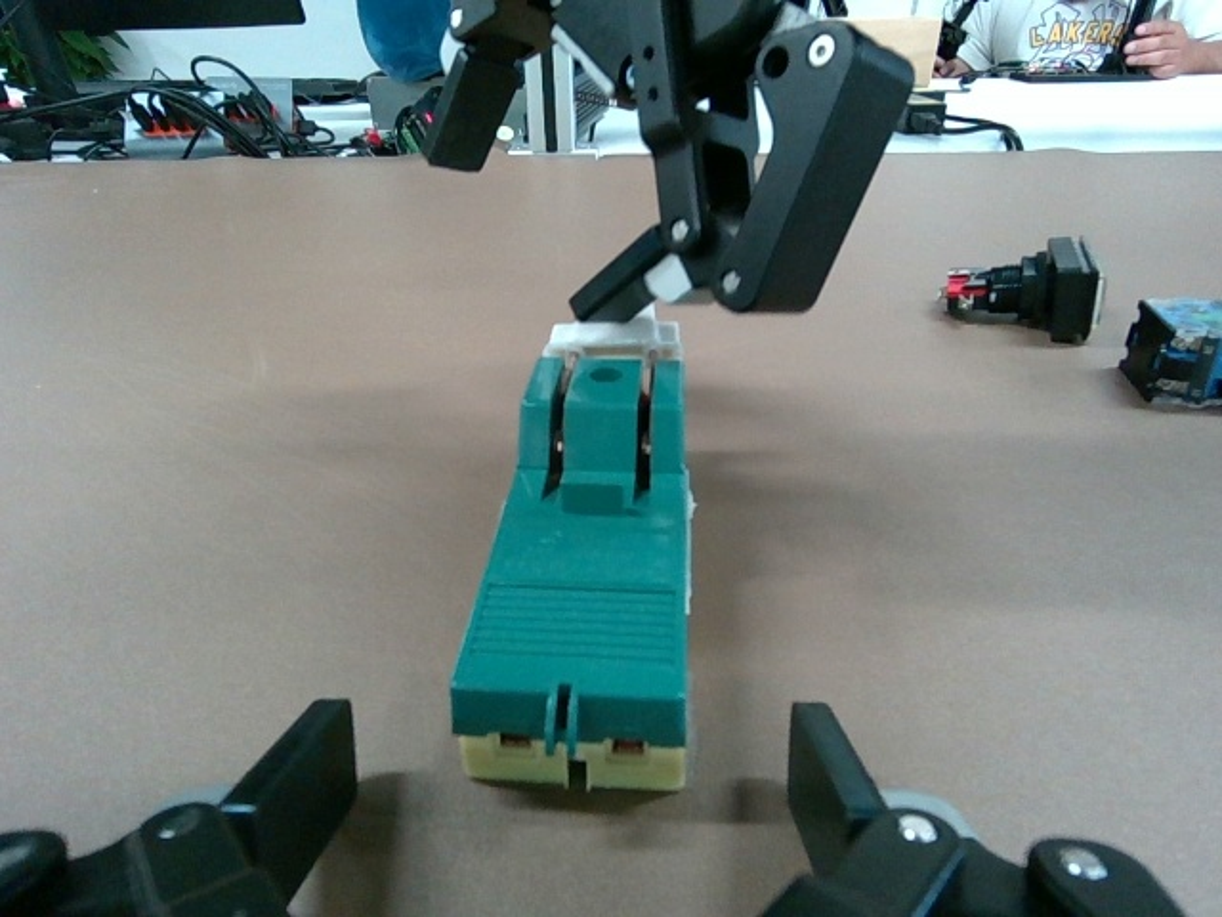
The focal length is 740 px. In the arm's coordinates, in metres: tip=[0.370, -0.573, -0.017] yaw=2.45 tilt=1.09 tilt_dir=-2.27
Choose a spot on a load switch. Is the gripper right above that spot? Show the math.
Load switch: at (579, 616)
Spot straight below the gripper: (570, 746)
Error right in the picture ≈ 0.004 m
Error up in the picture ≈ 0.000 m
Picture right, in the arm's axes = (cos(yaw), sin(yaw)) = (cos(2.45), sin(2.45)) = (-0.770, 0.638)
Picture up, in the arm's axes = (-sin(yaw), cos(yaw)) = (-0.638, -0.770)
Move = error right × picture right + error up × picture up = 0.004 × (-0.770, 0.638) + 0.000 × (-0.638, -0.770) = (-0.003, 0.003) m
Target = tip + move = (0.370, -0.573) + (-0.003, 0.003) = (0.367, -0.570) m
Length of the move = √((-0.003)² + 0.003²) = 0.004 m
Lined up (within 0.02 m)? 0.004 < 0.02, so yes
